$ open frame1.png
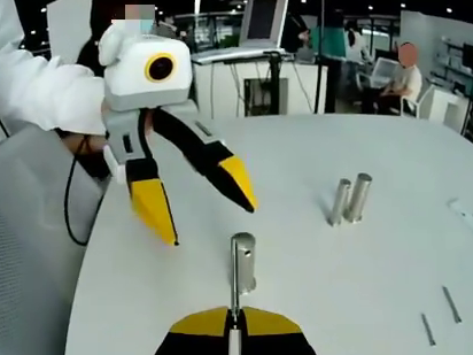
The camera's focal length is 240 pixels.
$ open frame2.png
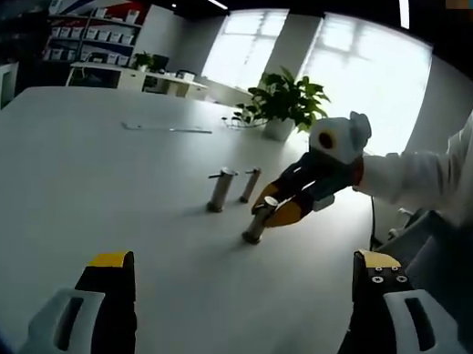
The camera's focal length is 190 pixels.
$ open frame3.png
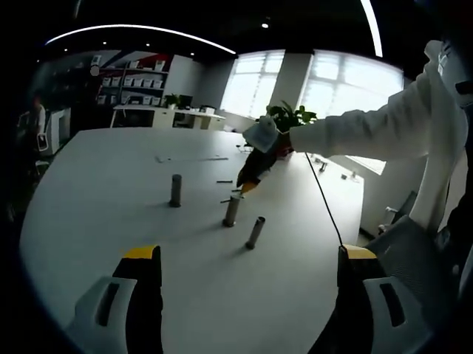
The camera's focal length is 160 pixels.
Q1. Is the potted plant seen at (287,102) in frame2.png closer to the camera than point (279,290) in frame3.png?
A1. no

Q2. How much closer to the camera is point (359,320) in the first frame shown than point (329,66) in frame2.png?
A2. 200.6 cm

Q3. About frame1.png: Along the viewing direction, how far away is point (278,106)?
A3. ~95.2 cm

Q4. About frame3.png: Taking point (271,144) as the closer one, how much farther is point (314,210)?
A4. ~11.1 cm

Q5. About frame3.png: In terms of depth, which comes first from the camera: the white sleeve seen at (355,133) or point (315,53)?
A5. the white sleeve seen at (355,133)

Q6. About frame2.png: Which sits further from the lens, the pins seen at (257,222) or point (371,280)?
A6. the pins seen at (257,222)

